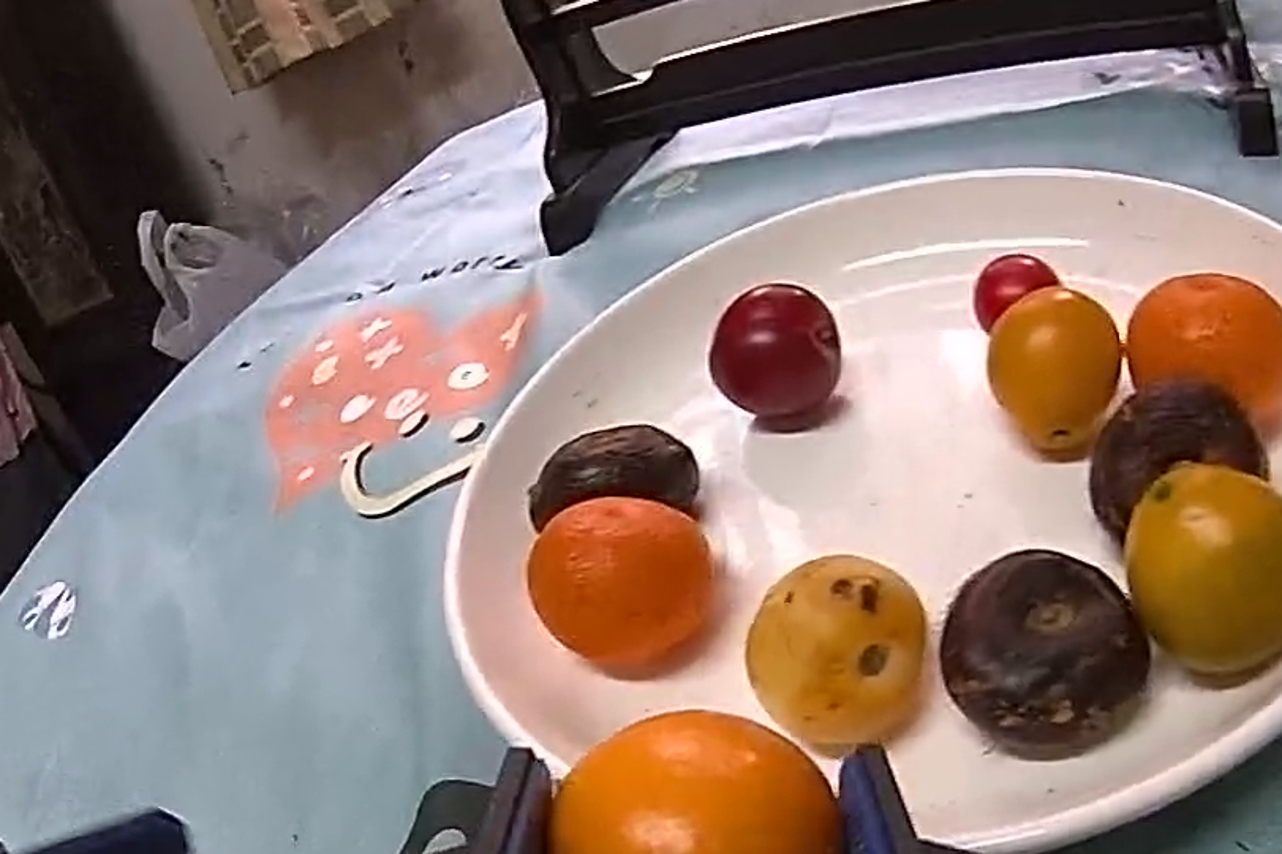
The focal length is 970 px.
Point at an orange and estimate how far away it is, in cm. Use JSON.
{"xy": [693, 835], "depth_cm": 10.7}
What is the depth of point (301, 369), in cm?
45.5
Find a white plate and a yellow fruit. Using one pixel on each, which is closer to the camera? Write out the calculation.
White plate: pixel (920, 478), depth ~ 25.7 cm
Yellow fruit: pixel (841, 628), depth ~ 18.5 cm
Compare the depths: 18.5 < 25.7
Answer: yellow fruit
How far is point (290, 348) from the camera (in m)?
0.485
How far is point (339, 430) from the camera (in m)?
0.409
